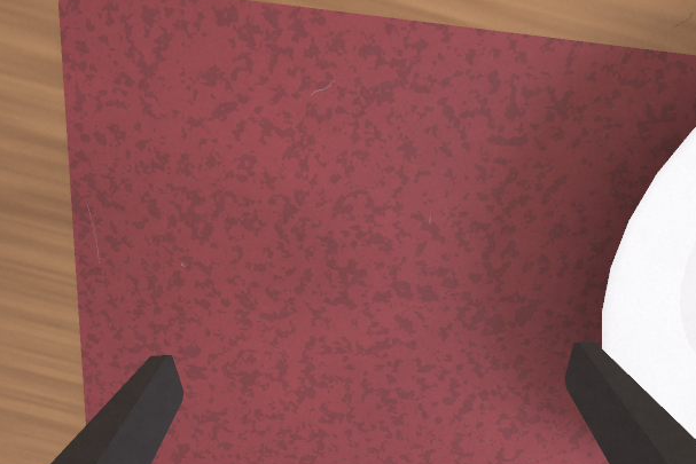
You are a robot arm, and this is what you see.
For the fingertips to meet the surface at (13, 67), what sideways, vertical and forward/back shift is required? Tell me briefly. 11.8 centimeters left, 7.0 centimeters up and 6.4 centimeters forward to get there.
